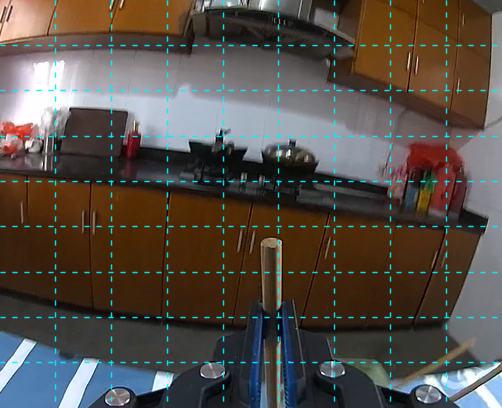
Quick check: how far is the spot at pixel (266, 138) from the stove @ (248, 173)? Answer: Approx. 0.33 metres.
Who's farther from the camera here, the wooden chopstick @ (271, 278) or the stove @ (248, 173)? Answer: The stove.
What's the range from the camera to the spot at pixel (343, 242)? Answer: Approx. 1.49 metres.
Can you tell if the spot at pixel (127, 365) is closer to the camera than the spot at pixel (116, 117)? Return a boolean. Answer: True
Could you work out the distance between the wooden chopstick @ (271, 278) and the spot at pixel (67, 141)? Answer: Approx. 1.96 metres.
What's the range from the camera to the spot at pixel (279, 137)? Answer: Approx. 1.89 metres.
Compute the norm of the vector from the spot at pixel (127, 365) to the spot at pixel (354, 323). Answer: Approx. 1.26 metres.
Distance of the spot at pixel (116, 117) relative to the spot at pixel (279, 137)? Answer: Approx. 1.02 metres.
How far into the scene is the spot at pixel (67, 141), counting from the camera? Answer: Approx. 1.64 metres.
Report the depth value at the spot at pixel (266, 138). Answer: Approx. 1.88 metres.
